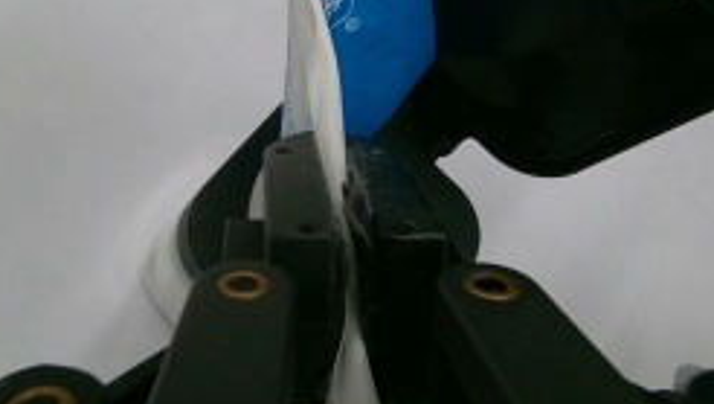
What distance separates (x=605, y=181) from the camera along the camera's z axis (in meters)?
0.347

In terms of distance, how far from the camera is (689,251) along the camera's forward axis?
0.361m

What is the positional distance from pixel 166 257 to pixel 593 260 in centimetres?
21.9

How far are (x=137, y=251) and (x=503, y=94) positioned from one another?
13.9 centimetres

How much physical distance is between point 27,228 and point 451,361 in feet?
0.614

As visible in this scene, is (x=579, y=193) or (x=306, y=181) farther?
(x=579, y=193)

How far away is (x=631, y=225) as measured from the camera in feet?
1.139

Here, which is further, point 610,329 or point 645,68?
point 610,329

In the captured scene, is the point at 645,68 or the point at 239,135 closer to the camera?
the point at 645,68

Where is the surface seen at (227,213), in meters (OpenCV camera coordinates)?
(-0.034, 0.003, 0.161)

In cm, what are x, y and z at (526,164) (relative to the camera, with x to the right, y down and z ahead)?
(4.8, -1.1, 19.0)

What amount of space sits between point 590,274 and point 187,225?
230 millimetres

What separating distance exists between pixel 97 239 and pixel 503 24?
6.09 inches

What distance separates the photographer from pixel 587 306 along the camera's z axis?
1.046 feet

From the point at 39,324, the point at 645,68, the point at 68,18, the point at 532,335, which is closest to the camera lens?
the point at 532,335

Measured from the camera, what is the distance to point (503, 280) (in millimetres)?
79

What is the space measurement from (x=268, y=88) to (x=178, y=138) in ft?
0.156

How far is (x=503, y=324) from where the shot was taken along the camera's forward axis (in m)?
0.071

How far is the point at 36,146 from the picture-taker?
0.219 meters

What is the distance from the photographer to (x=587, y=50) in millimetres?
159

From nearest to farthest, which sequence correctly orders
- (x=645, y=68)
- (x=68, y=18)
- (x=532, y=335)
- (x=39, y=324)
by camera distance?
(x=532, y=335)
(x=645, y=68)
(x=39, y=324)
(x=68, y=18)

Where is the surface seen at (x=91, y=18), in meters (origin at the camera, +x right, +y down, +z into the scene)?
(-0.108, -0.075, 0.241)

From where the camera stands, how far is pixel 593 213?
0.337 m
